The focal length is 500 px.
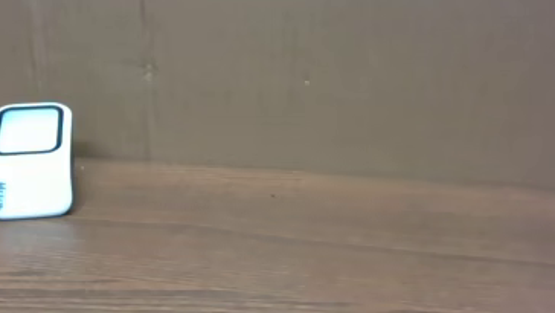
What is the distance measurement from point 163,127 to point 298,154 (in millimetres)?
175

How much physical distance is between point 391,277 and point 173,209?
231mm

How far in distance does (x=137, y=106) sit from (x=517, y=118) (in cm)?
44.9

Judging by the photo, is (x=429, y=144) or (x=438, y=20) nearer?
(x=438, y=20)

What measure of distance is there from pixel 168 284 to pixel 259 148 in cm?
26.6

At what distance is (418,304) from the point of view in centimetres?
41.3

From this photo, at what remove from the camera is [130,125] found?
627mm

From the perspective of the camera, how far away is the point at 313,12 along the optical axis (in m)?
0.57

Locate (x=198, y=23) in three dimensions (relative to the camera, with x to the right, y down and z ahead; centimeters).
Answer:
(-9.4, -15.5, 58.1)

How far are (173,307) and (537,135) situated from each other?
0.47 metres

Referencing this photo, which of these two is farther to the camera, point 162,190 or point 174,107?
point 174,107

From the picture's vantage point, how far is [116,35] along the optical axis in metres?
0.59

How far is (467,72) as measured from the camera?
594 mm

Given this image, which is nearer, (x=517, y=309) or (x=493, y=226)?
(x=517, y=309)

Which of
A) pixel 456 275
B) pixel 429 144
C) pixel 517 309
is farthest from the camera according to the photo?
pixel 429 144

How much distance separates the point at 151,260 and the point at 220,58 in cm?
26.8

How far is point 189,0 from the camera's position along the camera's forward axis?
57.1 cm

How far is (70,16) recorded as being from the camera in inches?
22.79

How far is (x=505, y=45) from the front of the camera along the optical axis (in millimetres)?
582

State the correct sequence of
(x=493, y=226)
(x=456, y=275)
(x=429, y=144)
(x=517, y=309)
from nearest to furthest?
(x=517, y=309), (x=456, y=275), (x=493, y=226), (x=429, y=144)

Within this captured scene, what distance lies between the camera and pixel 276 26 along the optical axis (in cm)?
58.0

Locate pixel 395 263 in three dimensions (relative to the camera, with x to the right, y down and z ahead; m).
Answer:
(0.105, 0.098, 0.467)

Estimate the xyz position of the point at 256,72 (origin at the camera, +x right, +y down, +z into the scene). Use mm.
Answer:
(-27, -100, 599)
